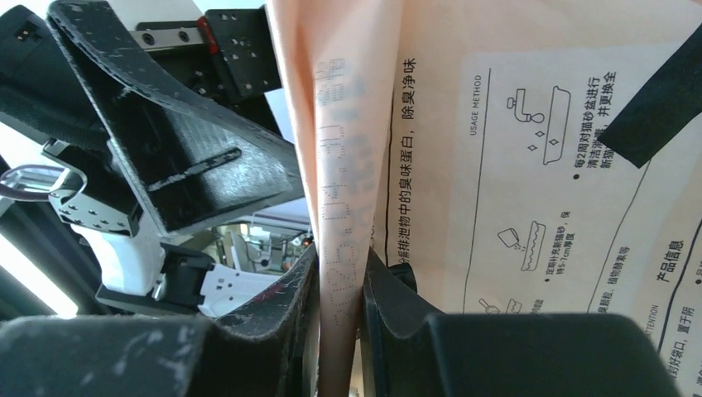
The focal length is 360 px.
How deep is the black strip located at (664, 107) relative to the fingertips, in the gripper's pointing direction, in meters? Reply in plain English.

Looking down the gripper's axis, the fingertips are behind the black strip located at (664, 107) by 0.026 meters.

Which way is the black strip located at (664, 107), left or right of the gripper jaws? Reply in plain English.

With the gripper as reference, the black strip located at (664, 107) sits to the right.

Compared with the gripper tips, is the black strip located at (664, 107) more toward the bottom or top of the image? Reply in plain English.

The black strip located at (664, 107) is nearer the top of the image than the gripper tips.

